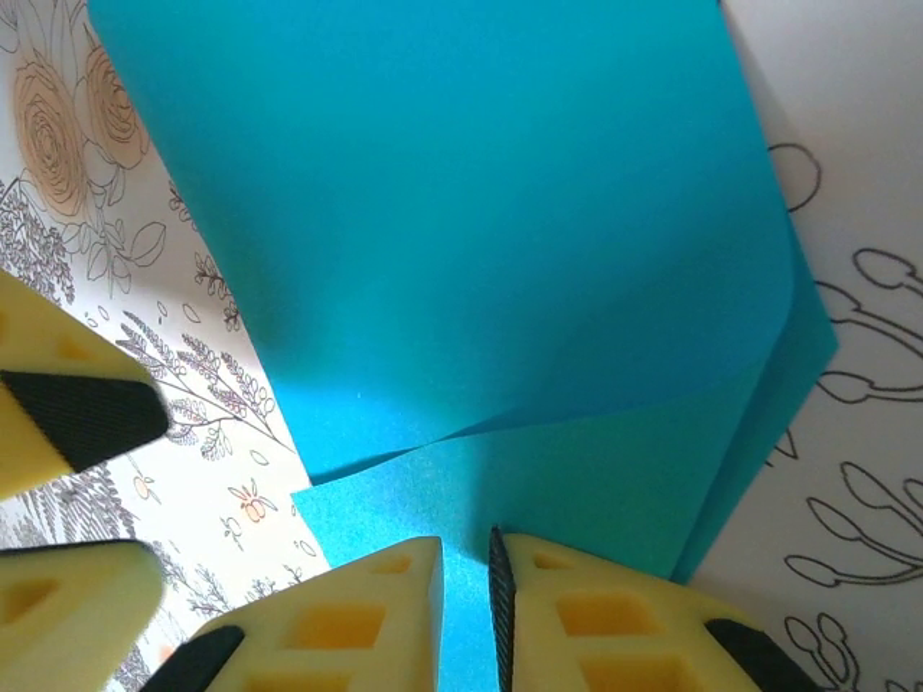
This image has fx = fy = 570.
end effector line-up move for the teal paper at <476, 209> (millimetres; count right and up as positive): +0, +56
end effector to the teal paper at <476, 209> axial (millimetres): 9
